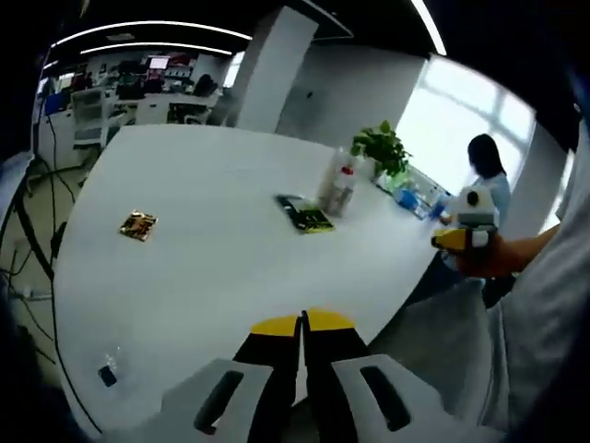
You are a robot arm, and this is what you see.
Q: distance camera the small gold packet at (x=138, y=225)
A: The small gold packet at (x=138, y=225) is at a depth of 10.2 in.
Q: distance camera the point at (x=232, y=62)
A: The point at (x=232, y=62) is at a depth of 156.6 in.
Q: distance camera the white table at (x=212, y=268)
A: The white table at (x=212, y=268) is at a depth of 10.5 in.
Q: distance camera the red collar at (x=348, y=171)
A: The red collar at (x=348, y=171) is at a depth of 19.7 in.
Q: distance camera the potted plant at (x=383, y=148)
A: The potted plant at (x=383, y=148) is at a depth of 39.4 in.
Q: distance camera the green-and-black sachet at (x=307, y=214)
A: The green-and-black sachet at (x=307, y=214) is at a depth of 18.9 in.
